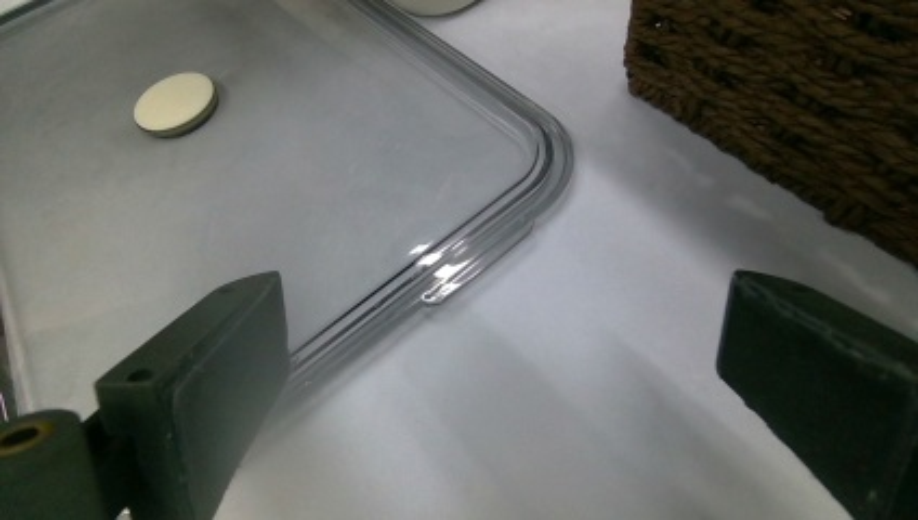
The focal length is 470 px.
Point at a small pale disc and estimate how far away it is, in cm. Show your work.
Location: (176, 102)
Opposite edges: (137, 125), (213, 87)
Apparent size = √((213 - 137)² + (125 - 87)²) = 85 px
Physical size ≈ 3.5 cm
Distance = focal length · physical size / apparent size = 470 · 3.5 / 85 = 19.4 cm
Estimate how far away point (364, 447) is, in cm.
12.2
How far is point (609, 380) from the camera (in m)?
0.122
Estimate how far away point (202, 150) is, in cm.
18.8
